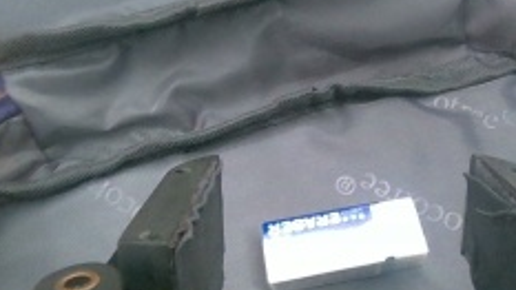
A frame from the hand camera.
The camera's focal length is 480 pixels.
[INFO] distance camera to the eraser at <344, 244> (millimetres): 129
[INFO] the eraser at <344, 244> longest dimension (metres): 0.044
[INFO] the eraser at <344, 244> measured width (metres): 0.019
